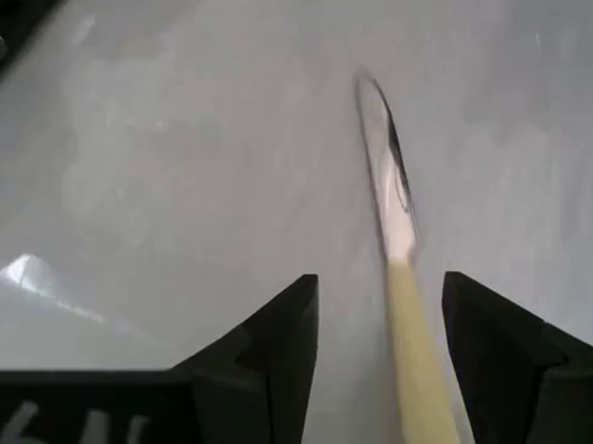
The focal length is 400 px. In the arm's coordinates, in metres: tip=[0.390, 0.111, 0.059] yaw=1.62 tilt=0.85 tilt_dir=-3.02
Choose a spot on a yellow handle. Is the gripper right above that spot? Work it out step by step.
Yellow handle: pixel (416, 352)
Where the gripper would land: (376, 338)
Error right in the image ~ 0.016 m
Error up in the image ~ -0.006 m
Image right, in the arm's axes = (cos(yaw), sin(yaw)) = (cos(1.62), sin(1.62)) = (-0.049, 0.999)
Image up, in the arm's axes = (-sin(yaw), cos(yaw)) = (-0.999, -0.049)
Move = error right * image right + error up * image up = 0.016 * (-0.049, 0.999) + (-0.006) * (-0.999, -0.049) = (0.005, 0.016) m
Target = tip + move = (0.390, 0.111) + (0.005, 0.016) = (0.395, 0.127) m
Length of the move = sqrt(0.005**2 + 0.016**2) = 0.017 m
Lined up (within 0.02 m)? 0.017 < 0.02, so yes
